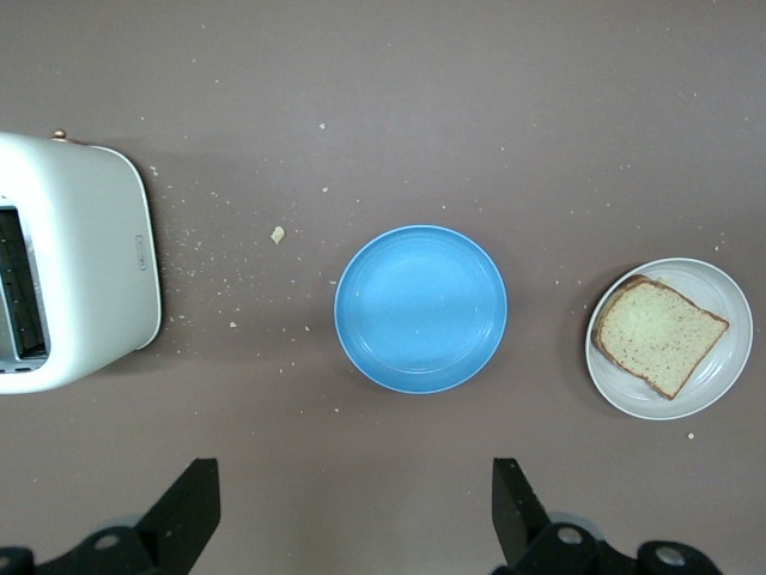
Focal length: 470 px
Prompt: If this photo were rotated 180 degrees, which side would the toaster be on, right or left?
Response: right

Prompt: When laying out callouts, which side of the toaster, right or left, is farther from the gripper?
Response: left

